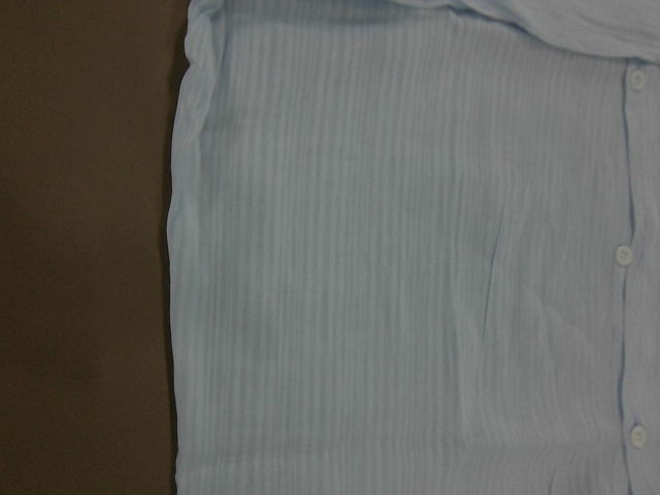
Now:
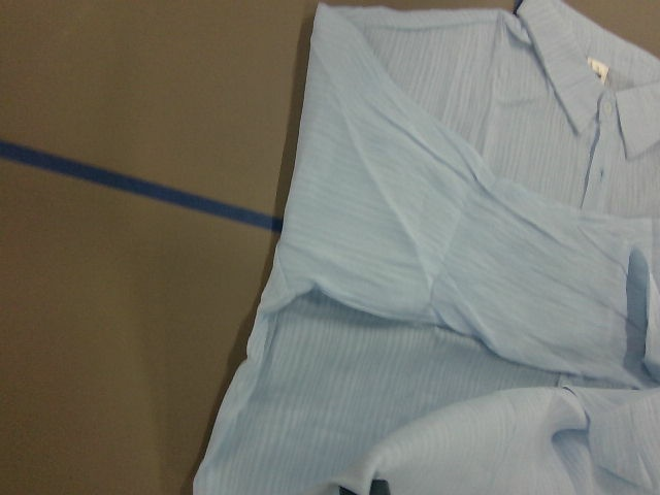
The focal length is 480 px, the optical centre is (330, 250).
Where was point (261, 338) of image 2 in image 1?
[206, 44]
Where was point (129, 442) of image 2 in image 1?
[59, 207]
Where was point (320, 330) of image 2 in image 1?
[289, 32]
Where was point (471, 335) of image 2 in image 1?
[503, 19]
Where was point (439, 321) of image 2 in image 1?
[455, 4]
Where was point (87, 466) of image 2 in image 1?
[9, 243]
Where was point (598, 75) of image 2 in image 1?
out of view
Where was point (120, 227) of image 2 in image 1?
out of view
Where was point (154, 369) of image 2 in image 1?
[67, 108]
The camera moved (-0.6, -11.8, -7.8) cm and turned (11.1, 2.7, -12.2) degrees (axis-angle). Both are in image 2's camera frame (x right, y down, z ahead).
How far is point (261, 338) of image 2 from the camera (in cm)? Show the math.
In image 1: (206, 44)
Lens distortion: small
Corrected for the turn = (206, 44) rotated by (-11.1, -2.7, 12.2) degrees = (225, 123)
Parallax in y = 123 - 338 = -215 px
Pixels from centre = 123 - 250 = -127 px
Depth = (focal length * move down - pixels from centre * move ahead) / parallax = (480 * (-11.8) - (-127) * (-7.8)) / (-215) = (-5664 - 990.6) / (-215) = -6654.6 / (-215) = 31.0 cm
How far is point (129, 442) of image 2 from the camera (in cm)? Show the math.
In image 1: (59, 207)
Lens distortion: small
Corrected for the turn = (59, 207) rotated by (-11.1, -2.7, 12.2) degrees = (37, 240)
Parallax in y = 240 - 442 = -202 px
Pixels from centre = 240 - 250 = -10 px
Depth = (focal length * move down - pixels from centre * move ahead) / parallax = (480 * (-11.8) - (-10) * (-7.8)) / (-202) = (-5664 - 78) / (-202) = -5742 / (-202) = 28.4 cm
